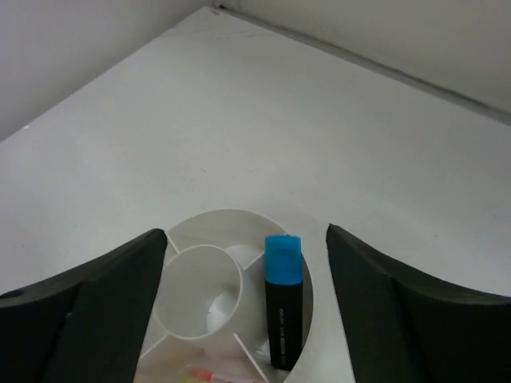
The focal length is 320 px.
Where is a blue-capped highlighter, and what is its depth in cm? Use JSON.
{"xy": [283, 249], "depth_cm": 21.7}
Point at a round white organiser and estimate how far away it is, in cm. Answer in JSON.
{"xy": [208, 317], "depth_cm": 28.4}
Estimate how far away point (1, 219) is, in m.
0.470
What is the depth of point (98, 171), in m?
0.474
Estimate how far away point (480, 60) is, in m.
0.346
